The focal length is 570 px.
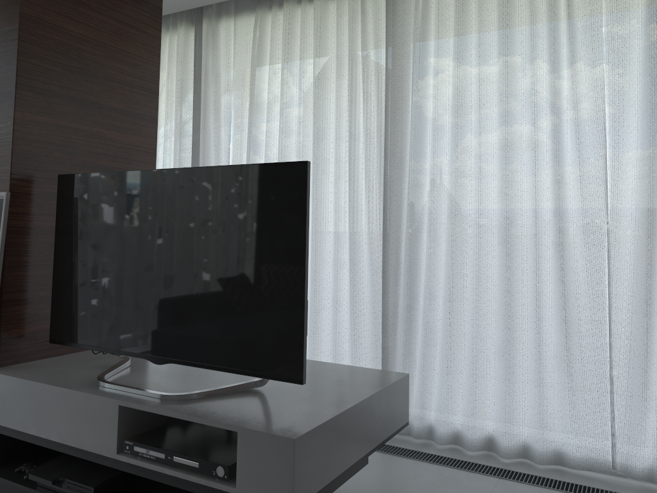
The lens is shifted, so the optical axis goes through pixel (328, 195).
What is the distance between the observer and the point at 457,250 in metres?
2.88

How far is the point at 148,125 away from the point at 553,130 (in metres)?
2.03

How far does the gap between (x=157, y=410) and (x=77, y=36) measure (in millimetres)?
1748

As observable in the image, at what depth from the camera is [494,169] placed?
2884mm

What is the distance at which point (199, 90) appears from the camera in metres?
3.87

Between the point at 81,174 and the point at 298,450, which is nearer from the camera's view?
the point at 298,450

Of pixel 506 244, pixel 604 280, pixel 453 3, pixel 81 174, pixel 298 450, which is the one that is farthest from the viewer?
pixel 453 3

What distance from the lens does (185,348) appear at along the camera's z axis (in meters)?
2.00

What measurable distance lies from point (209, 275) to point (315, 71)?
5.77 ft

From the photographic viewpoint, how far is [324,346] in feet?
10.8

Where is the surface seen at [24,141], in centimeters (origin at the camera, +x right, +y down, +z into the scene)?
(-127, -23, 237)

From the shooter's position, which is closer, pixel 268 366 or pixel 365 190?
pixel 268 366

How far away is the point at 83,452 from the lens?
6.28 feet

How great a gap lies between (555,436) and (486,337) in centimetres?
53

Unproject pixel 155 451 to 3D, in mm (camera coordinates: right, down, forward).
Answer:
(-539, 796, 1765)

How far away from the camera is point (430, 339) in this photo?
116 inches

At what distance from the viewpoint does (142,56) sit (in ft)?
9.66

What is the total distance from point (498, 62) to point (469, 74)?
0.16m

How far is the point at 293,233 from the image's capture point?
1817 mm

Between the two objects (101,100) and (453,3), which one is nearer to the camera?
(101,100)

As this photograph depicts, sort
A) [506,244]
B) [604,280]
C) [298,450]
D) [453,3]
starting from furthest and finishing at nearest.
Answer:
[453,3], [506,244], [604,280], [298,450]

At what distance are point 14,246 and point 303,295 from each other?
52.3 inches

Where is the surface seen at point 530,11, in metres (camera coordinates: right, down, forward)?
(1.00, -0.91, 2.79)
